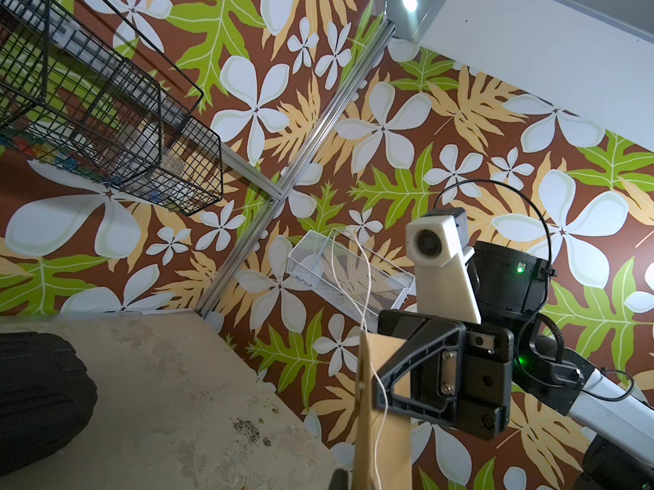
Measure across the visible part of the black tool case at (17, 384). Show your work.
Real size ≈ 13.6 cm
Edges: (15, 332), (21, 467)
Size in pixels = √((21 - 15)² + (467 - 332)²) = 135 px
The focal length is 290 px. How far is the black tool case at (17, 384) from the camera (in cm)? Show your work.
Depth = focal length × real size / size in pixels = 290 × 13.6 / 135 = 29.2 cm
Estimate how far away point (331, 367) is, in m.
0.742
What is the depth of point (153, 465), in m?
0.387
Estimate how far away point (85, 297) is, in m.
0.541
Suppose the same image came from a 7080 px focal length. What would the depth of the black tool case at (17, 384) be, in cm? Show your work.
Depth = focal length × real size / size in pixels = 7080 × 13.6 / 135 = 713.2 cm
